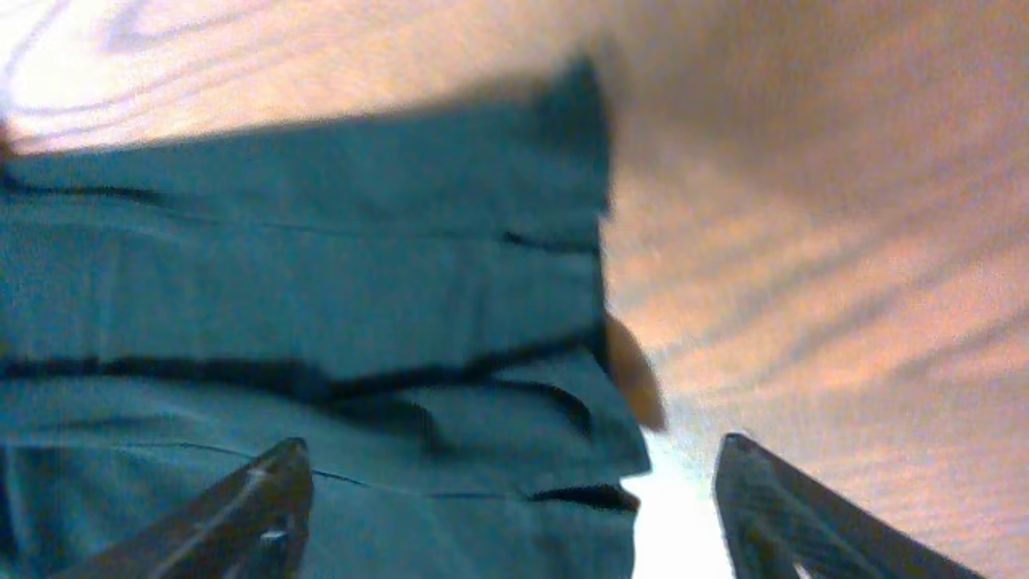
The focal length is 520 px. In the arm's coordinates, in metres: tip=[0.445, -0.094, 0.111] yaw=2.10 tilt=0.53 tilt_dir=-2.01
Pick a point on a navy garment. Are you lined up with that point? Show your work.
Navy garment: at (319, 283)
Going straight down, the gripper lands at: (599, 381)
Error right in the picture: about -0.139 m
Error up in the picture: about 0.036 m
Picture right, in the arm's axes = (cos(yaw), sin(yaw)) = (cos(2.10), sin(2.10)) = (-0.505, 0.863)
Picture up, in the arm's axes = (-sin(yaw), cos(yaw)) = (-0.863, -0.505)
Move = error right * picture right + error up * picture up = -0.139 * (-0.505, 0.863) + 0.036 * (-0.863, -0.505) = (0.039, -0.138) m
Target = tip + move = (0.445, -0.094) + (0.039, -0.138) = (0.484, -0.232) m
Length of the move = sqrt(0.039^2 + (-0.138)^2) = 0.143 m
Lined up (within 0.02 m)? 0.143 >= 0.02, so no
